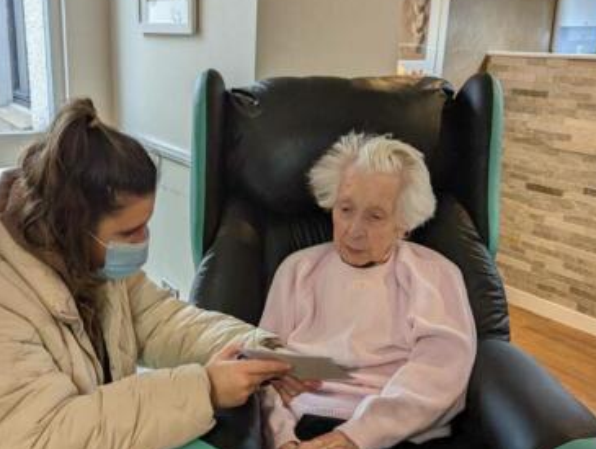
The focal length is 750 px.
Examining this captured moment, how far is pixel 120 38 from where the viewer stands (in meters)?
3.33

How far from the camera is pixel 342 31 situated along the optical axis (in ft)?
8.40

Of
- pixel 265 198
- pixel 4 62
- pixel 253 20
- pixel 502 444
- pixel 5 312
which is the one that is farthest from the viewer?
pixel 4 62

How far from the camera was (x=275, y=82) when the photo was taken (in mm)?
1867

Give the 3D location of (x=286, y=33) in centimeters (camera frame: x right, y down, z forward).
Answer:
(-4, -60, 244)

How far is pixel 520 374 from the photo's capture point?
145 centimetres

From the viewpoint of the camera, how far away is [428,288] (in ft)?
5.14

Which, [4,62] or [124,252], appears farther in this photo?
[4,62]

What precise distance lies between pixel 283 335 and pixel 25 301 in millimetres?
674

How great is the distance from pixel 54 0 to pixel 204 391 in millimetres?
2652

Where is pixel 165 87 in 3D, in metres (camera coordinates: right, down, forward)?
(-0.53, -0.54, 3.00)

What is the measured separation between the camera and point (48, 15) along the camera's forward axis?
329 cm

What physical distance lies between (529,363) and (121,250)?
840 mm

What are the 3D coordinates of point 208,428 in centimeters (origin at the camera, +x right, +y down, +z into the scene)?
(-14, 32, 114)

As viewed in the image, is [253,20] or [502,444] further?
[253,20]

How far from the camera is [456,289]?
1598 millimetres

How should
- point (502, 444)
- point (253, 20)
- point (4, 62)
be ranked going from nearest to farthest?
point (502, 444), point (253, 20), point (4, 62)

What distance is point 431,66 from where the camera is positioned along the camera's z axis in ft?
16.8

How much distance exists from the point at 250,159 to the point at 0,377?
93 cm

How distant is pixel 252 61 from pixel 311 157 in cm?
72

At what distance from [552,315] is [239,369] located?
303 centimetres

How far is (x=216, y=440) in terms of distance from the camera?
1183mm

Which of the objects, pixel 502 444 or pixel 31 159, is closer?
pixel 31 159
